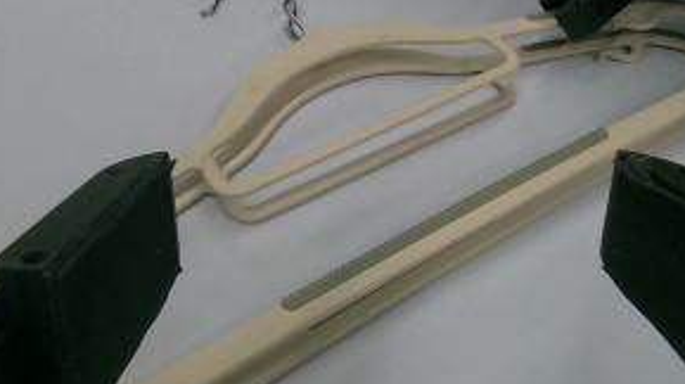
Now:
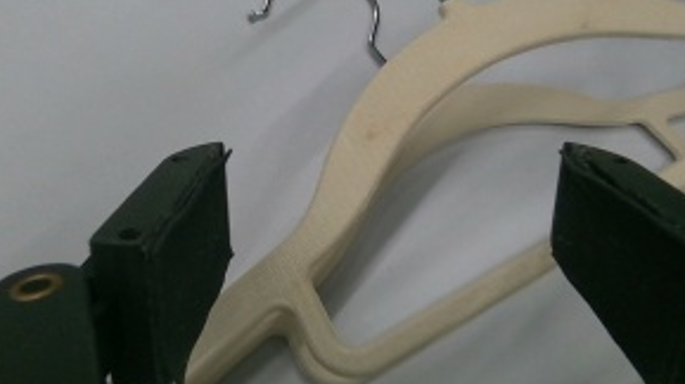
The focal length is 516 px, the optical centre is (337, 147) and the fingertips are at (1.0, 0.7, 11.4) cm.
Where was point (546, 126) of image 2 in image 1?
[409, 74]
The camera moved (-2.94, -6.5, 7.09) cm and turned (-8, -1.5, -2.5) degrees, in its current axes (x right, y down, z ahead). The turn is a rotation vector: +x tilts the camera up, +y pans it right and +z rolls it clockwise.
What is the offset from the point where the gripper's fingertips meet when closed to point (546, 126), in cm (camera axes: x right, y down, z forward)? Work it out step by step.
Same point in image 1: (409, 74)
Lens distortion: small
Corrected for the turn = (409, 74) rotated by (8, 1.5, 2.5) degrees = (430, 2)
Disparity in y = 2 − 126 = -124 px
Pixels from centre = 2 − 147 = -145 px
Depth = (focal length × move down − pixels from centre × move ahead) ÷ disparity = (516 × (-6.5) − (-145) × 7.09) ÷ (-124) = (-3354 − (-1028.05)) ÷ (-124) = -2325.95 ÷ (-124) = 18.8 cm
Right of the camera = (x − centre x) × depth ÷ focal length = (546 − 337) × 18.8 ÷ 516 = 7.6 cm
Down from the camera = (y − centre y) × depth ÷ focal length = (126 − 147) × 18.8 ÷ 516 = -0.8 cm
From the fingertips = (right, down, depth) − fingertips = (7.6, -0.8, 18.8) − (1.0, 0.7, 11.4) = (6.6, -1.5, 7.4) cm
Between the fingers? no
